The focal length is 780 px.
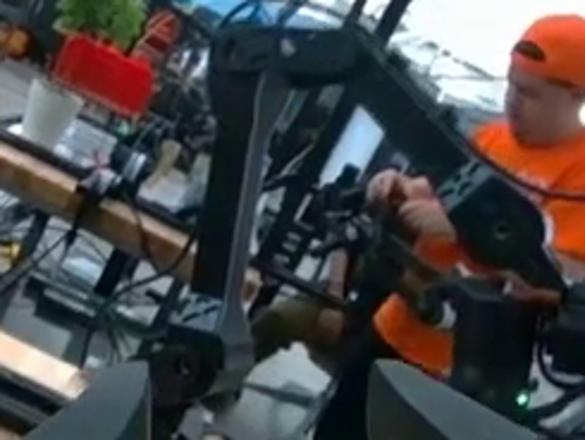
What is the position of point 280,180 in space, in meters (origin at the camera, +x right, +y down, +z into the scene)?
(-0.038, -0.100, 2.028)

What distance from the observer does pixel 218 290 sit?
2.166 ft

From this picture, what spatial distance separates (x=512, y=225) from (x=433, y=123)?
0.10m

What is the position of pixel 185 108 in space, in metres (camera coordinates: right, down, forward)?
(-0.281, -0.283, 1.985)

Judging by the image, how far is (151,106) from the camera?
6.566ft

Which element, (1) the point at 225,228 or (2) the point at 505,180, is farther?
(1) the point at 225,228

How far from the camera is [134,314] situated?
284.5 cm

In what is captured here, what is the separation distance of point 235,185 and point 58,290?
2253 millimetres

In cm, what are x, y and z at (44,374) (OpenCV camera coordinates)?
(-25.7, 15.9, 76.7)

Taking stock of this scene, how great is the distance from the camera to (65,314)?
274.2 centimetres

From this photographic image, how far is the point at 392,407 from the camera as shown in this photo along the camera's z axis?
3.77 inches

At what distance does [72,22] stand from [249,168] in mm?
1467

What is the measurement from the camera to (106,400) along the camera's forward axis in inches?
3.42

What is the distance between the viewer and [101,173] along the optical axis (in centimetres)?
178.0

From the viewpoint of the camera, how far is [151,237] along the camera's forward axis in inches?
67.37

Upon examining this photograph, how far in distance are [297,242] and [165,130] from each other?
439 mm

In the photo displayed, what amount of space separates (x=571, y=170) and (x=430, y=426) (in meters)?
1.66

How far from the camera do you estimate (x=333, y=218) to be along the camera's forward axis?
198.5 centimetres

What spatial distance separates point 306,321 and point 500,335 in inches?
53.62
